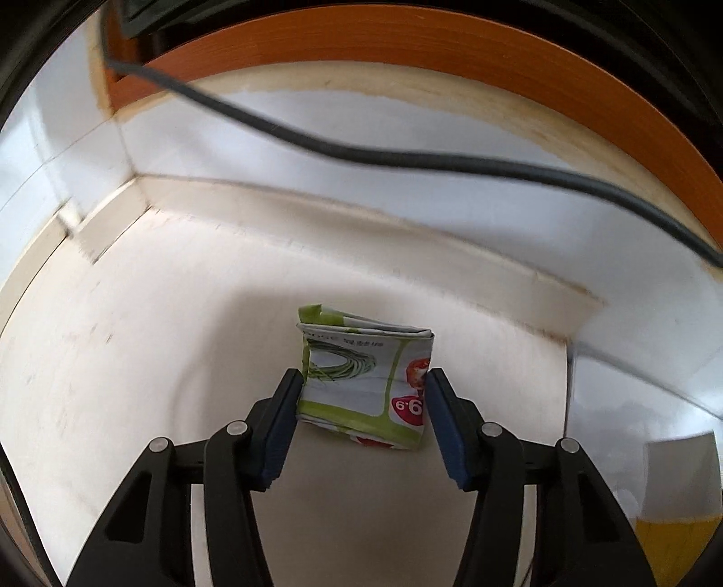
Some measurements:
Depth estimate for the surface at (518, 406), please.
11.0 cm
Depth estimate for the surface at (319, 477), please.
9.4 cm
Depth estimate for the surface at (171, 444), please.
6.7 cm
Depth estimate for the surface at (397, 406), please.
10.8 cm
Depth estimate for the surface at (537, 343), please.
12.7 cm
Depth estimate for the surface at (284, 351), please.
12.5 cm
